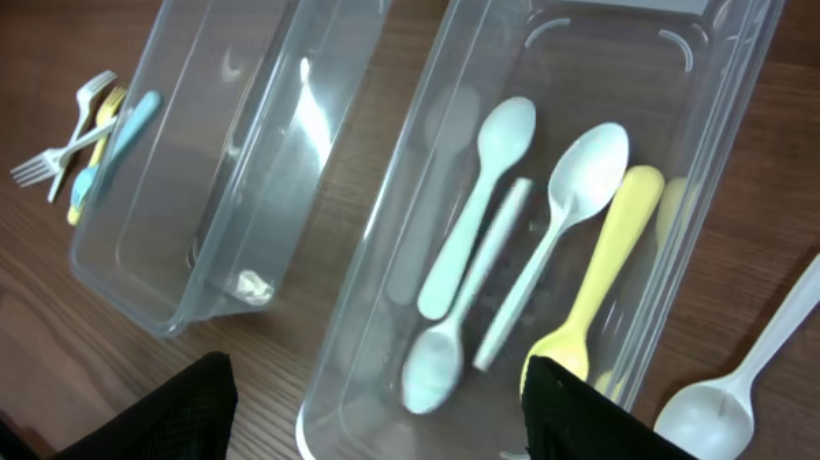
Turn the photo upside down with a half-turn. Is the yellow spoon located at (561, 346) then to the left or right of the white spoon handle located at (802, 296)?
right
Should a hand pushing the yellow spoon located at (561, 346) toward the gripper rest on its right side, camera's view?
yes
